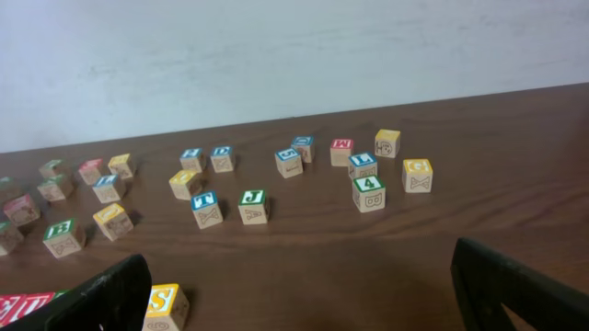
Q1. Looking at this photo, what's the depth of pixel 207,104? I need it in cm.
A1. Pixel 207,104 sits about 61.4 cm away.

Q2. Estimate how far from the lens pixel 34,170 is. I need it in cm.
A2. Depth: 57.8 cm.

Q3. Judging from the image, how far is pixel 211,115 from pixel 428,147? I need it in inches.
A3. Roughly 16.6 in in a straight line.

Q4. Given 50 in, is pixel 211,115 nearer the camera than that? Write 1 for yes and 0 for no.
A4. 1

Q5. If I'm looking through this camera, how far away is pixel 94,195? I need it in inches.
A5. Approximately 18.5 in.

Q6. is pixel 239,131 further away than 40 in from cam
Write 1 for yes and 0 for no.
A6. 0

